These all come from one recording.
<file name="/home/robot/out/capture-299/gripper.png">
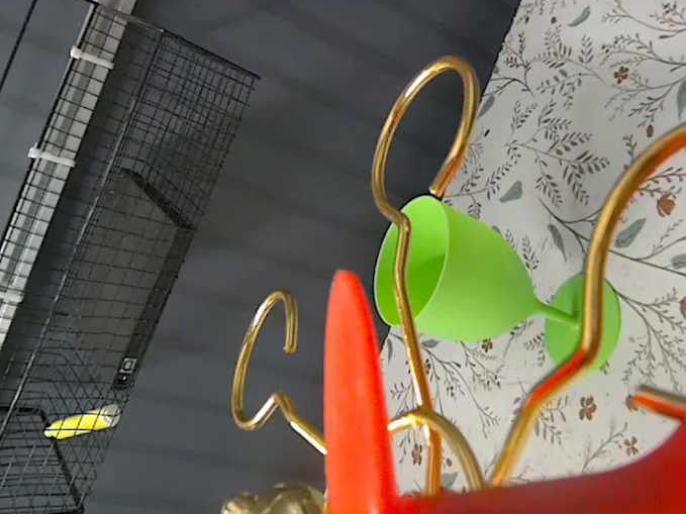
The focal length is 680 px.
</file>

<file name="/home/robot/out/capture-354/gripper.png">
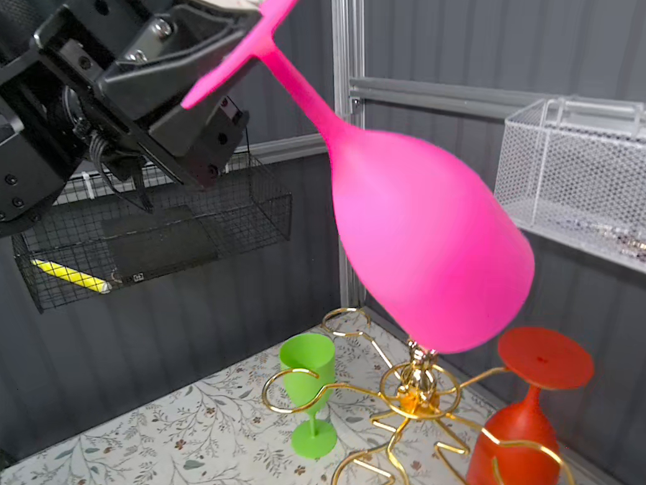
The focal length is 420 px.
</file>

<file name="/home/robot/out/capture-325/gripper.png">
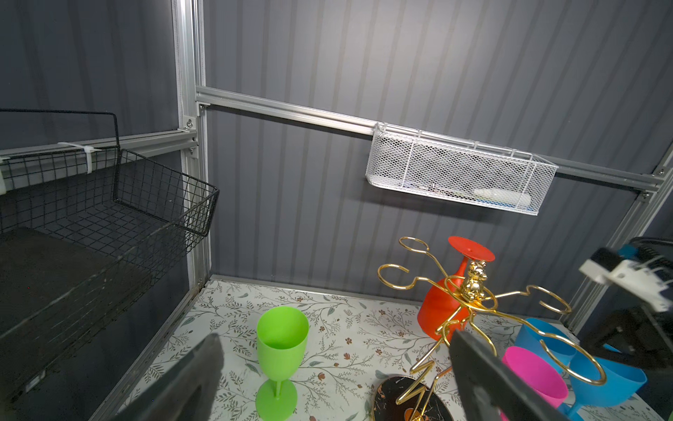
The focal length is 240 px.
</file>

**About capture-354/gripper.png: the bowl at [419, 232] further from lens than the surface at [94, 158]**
no

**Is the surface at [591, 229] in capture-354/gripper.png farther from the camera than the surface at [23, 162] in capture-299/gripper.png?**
no

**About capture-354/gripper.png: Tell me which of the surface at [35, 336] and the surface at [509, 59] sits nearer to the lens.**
the surface at [509, 59]

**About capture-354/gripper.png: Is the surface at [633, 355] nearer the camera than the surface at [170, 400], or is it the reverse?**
the surface at [633, 355]

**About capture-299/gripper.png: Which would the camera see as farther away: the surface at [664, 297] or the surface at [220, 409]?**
the surface at [220, 409]

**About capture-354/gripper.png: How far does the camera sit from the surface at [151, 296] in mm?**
771 mm

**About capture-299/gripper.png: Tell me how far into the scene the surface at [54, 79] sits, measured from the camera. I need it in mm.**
619 mm

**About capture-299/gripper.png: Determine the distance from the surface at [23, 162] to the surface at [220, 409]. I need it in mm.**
319 mm

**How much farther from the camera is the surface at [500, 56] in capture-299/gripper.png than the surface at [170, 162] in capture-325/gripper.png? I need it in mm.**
183 mm

